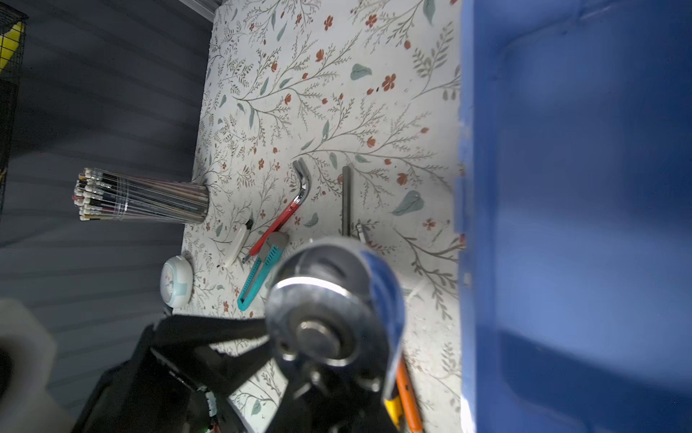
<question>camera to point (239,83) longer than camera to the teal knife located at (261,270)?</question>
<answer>yes</answer>
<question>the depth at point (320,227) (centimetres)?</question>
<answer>30.9 centimetres</answer>
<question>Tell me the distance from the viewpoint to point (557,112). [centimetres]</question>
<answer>16.8 centimetres</answer>
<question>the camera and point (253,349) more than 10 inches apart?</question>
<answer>no</answer>
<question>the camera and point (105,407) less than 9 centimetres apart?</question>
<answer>no</answer>
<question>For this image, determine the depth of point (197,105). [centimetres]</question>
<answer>62.1 centimetres</answer>
